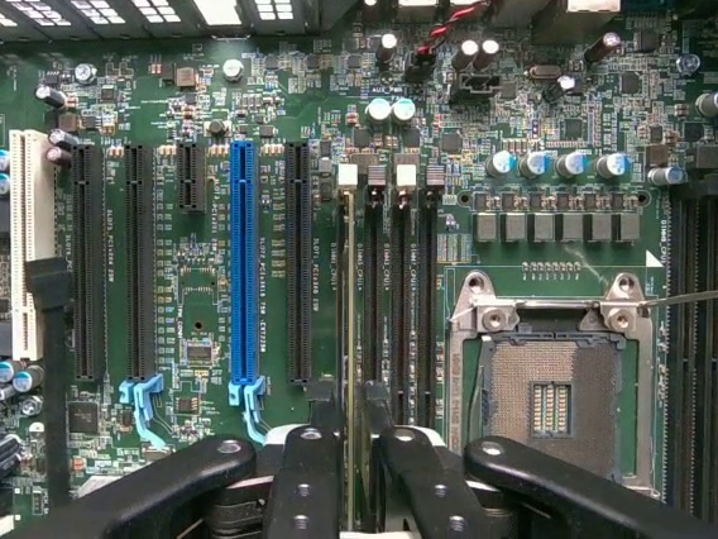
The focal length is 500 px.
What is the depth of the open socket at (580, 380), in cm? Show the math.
Physical size: about 7.7 cm
Edge pixels: (449, 377), (652, 383)
Size in the image = sqrt((652 - 449)^2 + (383 - 377)^2) = 203 px
Depth = focal length * physical size / size in the image = 500 * 7.7 / 203 = 19.0 cm
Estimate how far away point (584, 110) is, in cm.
18.8
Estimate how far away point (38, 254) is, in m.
0.19
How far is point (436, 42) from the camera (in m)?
0.17
